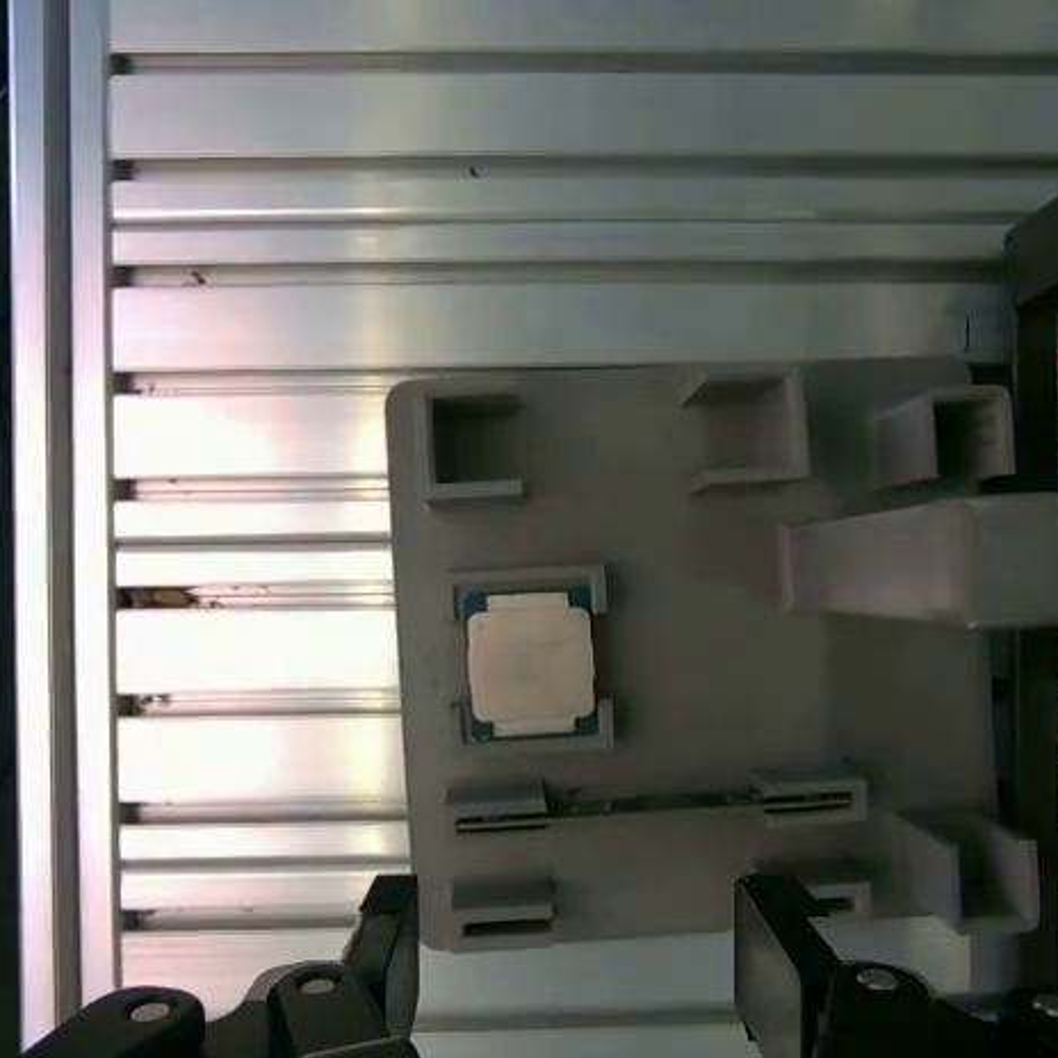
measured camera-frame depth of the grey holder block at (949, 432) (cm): 31.2
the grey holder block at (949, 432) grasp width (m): 0.045
